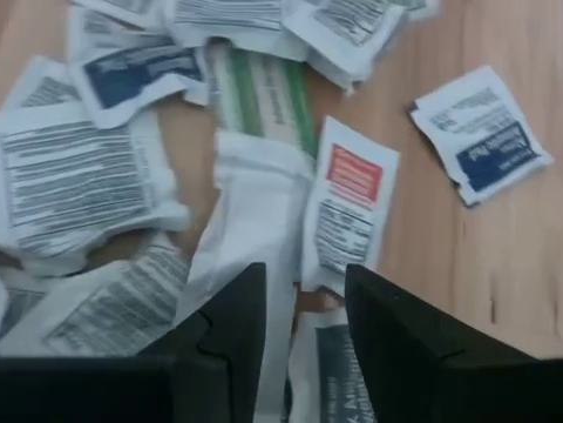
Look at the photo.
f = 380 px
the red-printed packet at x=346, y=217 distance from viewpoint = 0.123 m.
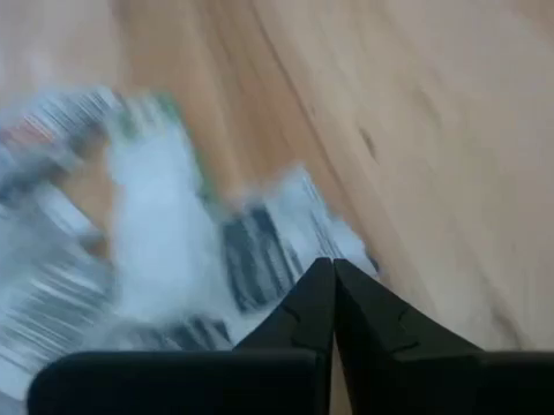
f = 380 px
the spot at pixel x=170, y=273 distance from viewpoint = 0.129 m.
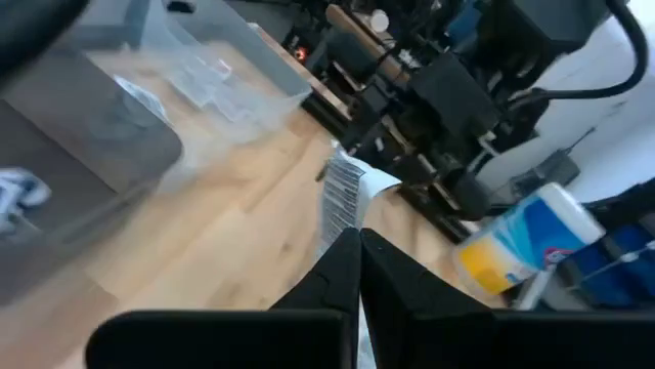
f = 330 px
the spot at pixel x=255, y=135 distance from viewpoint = 0.462 m.
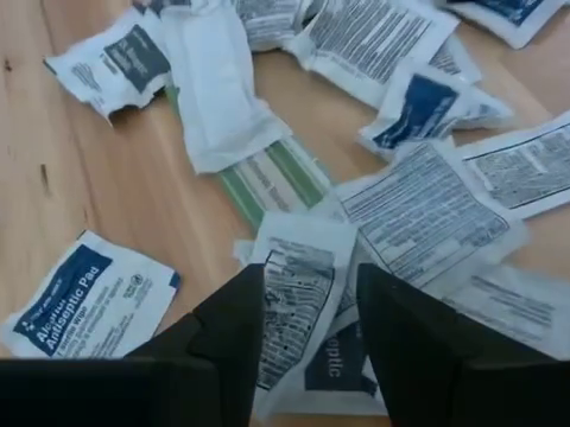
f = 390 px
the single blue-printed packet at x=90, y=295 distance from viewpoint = 0.131 m.
